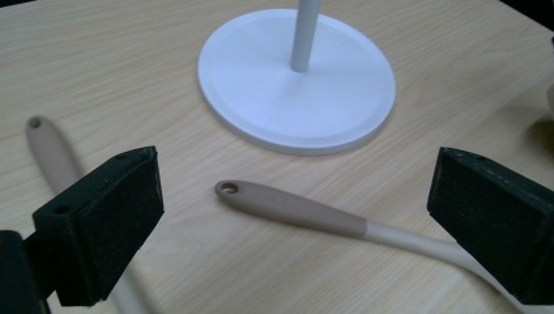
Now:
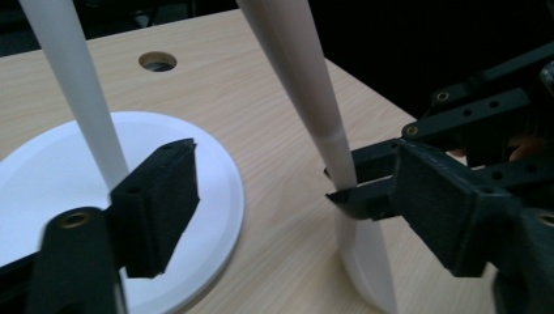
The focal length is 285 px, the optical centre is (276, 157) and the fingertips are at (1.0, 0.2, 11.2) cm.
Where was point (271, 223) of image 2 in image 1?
[416, 104]
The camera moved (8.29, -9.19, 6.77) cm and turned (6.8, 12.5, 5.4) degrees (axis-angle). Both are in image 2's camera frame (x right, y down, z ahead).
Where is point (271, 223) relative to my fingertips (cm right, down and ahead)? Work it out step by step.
Same point in image 1: (416, 104)
Lens distortion: small
Corrected for the turn = (416, 104) rotated by (-6.8, -12.5, -5.4) degrees = (340, 132)
Disparity in y = 132 - 223 = -91 px
Pixels from centre = 132 - 157 = -25 px
Depth = (focal length * move down - pixels from centre * move ahead) / disparity = (285 * (-9.19) - (-25) * 6.77) / (-91) = (-2619.15 - (-169.25)) / (-91) = -2449.9 / (-91) = 26.9 cm
Right of the camera = (x - centre x) * depth / focal length = (271 - 276) * 26.9 / 285 = -0.5 cm
Down from the camera = (y - centre y) * depth / focal length = (223 - 157) * 26.9 / 285 = 6.2 cm
From the fingertips = (right, down, depth) - fingertips = (-0.5, 6.2, 26.9) - (1.0, 0.2, 11.2) = (-1.5, 6.0, 15.7) cm
Between the fingers? no
